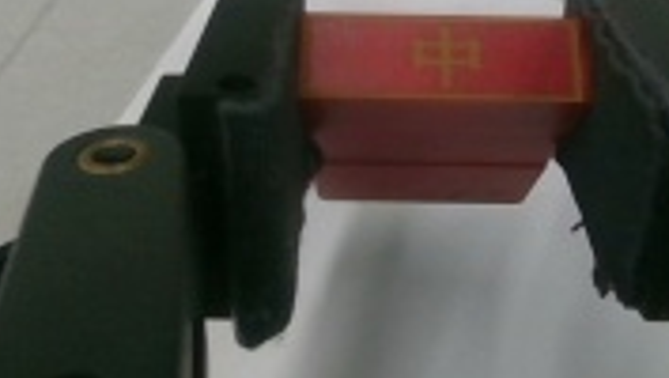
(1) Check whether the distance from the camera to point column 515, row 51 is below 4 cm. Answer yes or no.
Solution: no
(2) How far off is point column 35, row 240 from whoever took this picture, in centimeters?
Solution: 6.8
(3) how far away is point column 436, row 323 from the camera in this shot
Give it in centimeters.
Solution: 14.7
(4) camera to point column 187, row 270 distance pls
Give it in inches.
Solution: 2.7
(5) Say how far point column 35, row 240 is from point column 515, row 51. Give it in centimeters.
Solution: 5.6
